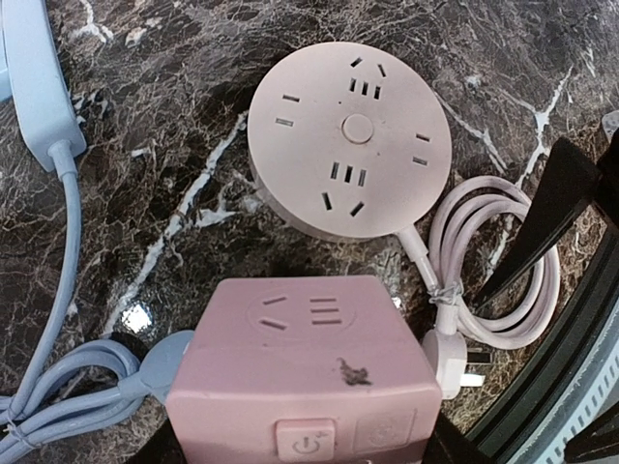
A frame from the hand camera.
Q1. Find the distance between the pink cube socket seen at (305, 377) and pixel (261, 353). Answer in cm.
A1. 1.3 cm

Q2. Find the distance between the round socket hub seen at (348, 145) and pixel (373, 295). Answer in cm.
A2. 7.4 cm

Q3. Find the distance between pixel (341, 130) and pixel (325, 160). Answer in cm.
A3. 1.7 cm

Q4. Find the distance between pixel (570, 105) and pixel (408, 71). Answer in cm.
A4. 18.2 cm

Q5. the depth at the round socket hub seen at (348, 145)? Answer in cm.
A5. 14.4 cm

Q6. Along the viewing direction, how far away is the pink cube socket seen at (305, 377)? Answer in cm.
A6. 6.4 cm

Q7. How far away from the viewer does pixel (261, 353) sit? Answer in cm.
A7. 7.1 cm

